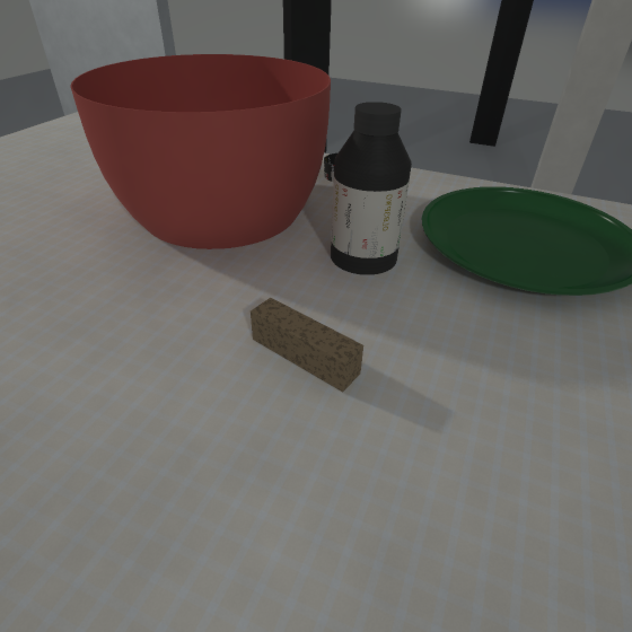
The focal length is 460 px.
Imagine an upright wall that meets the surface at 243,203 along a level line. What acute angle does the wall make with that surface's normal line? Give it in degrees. roughly 76 deg
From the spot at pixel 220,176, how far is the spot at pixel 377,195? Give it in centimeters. roughly 10.7cm
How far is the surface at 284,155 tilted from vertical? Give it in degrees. roughly 5 deg
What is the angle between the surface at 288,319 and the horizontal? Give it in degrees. roughly 0 deg
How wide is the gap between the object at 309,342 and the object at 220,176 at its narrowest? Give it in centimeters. roughly 8.8cm
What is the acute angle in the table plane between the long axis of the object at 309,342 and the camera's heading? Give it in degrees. roughly 53 deg
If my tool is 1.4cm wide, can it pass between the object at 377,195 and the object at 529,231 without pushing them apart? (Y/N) Y
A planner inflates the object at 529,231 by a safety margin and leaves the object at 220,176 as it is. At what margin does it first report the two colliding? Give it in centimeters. roughly 9.5cm
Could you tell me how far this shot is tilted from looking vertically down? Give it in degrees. roughly 51 deg
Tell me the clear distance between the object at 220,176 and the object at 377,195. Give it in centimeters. roughly 2.5cm
